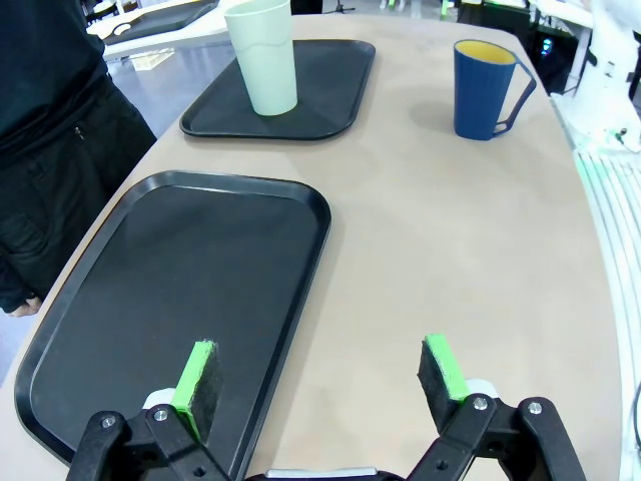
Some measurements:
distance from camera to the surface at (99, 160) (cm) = 47.1
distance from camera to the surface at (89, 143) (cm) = 45.2
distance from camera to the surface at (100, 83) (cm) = 45.2
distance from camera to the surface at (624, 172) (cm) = 57.0
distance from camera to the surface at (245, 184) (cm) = 39.9
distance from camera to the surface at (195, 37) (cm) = 88.3
